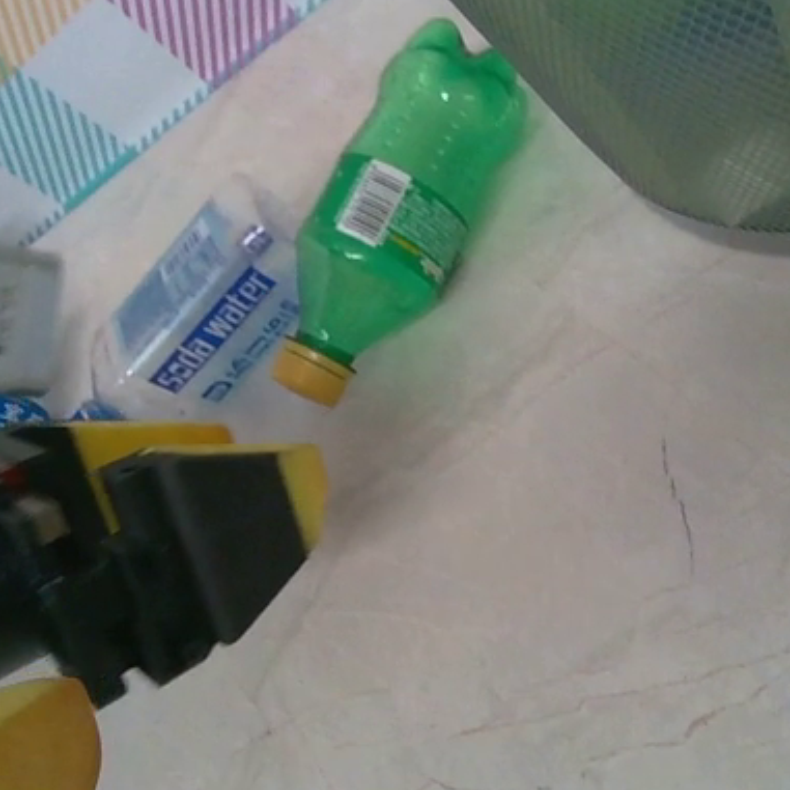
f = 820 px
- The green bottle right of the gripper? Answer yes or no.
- No
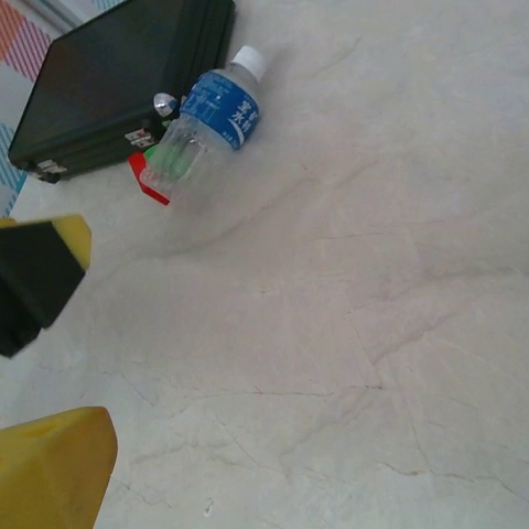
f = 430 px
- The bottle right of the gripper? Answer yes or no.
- No
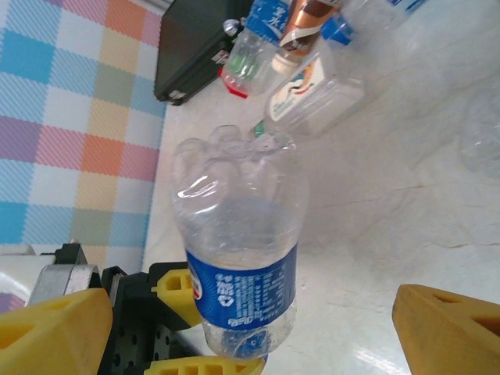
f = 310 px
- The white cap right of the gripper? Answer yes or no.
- Yes
